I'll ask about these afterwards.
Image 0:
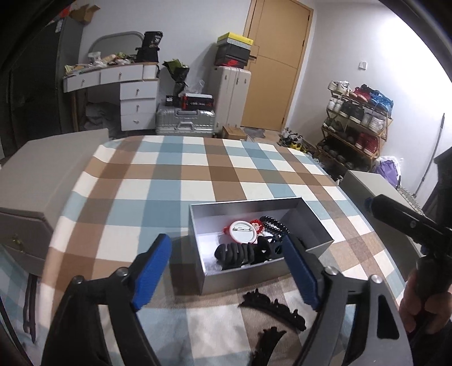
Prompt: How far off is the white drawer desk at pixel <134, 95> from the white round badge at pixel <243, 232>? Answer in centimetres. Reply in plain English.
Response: ~152.3 cm

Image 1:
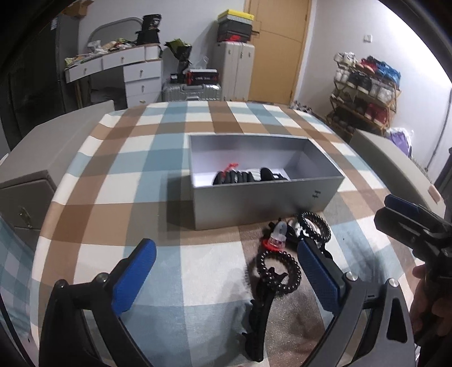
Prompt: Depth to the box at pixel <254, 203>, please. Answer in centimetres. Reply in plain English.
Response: The camera is 17.2 cm from the box at pixel <254, 203>.

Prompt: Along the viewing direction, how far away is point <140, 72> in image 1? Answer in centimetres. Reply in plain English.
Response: That's 108.6 cm.

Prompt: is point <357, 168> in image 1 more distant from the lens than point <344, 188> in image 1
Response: Yes.

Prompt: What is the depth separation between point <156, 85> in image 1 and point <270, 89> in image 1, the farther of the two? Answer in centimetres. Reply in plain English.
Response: Approximately 73.8 cm.

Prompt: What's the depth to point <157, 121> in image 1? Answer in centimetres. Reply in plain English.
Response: The camera is 38.0 cm from point <157, 121> in image 1.

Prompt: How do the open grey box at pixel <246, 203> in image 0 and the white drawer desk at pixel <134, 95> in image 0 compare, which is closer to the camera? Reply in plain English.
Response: It looks like the open grey box is nearer.

